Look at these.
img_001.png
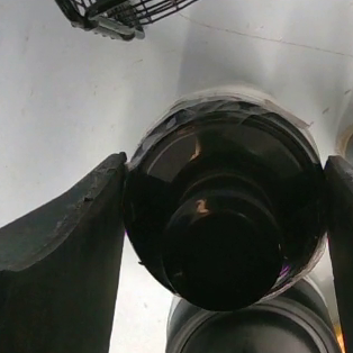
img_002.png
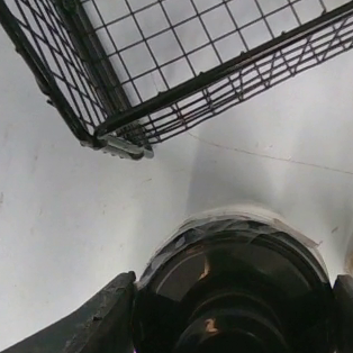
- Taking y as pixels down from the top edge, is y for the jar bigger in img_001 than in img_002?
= no
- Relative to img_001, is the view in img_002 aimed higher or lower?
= higher
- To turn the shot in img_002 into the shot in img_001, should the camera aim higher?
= no
